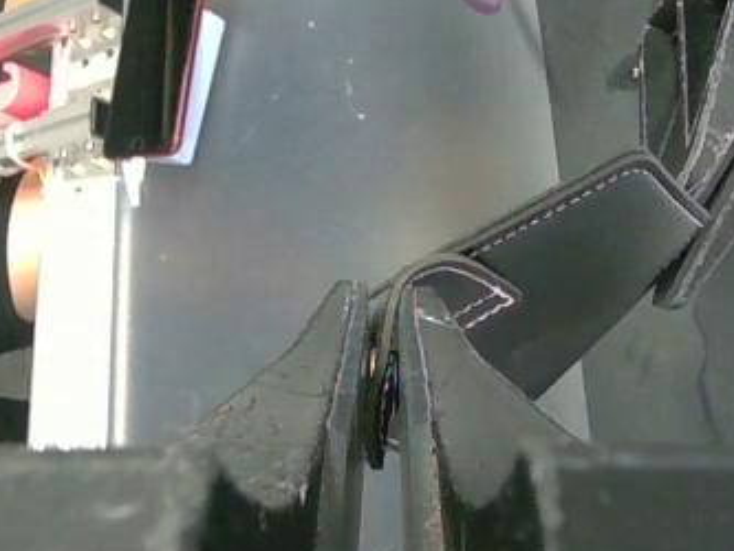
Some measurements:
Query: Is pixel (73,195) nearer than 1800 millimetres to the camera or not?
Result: Yes
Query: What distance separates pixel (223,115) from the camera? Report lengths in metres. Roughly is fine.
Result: Estimated at 0.67 metres.
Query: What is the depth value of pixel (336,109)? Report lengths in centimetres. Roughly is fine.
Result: Around 61 centimetres.
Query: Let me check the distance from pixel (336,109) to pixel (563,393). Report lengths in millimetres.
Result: Around 256 millimetres.
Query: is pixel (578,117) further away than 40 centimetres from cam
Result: Yes
